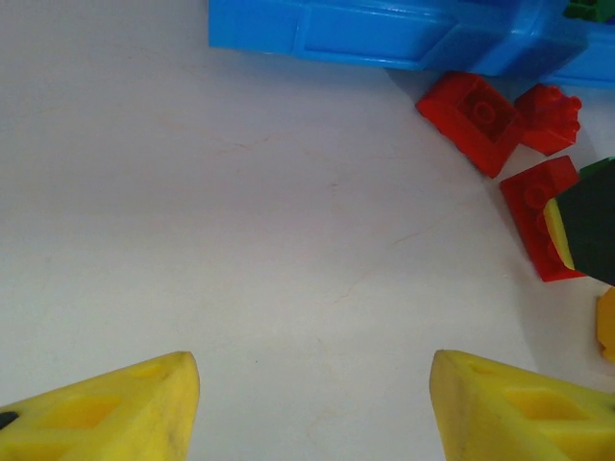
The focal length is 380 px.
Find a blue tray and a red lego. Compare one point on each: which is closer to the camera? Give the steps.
Blue tray: pixel (524, 38), depth ≈ 18.6 cm
Red lego: pixel (462, 105), depth ≈ 21.2 cm
Depths: 18.6 < 21.2
Closer: blue tray
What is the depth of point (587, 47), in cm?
20.2
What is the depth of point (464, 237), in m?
0.213
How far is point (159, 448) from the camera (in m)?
0.073
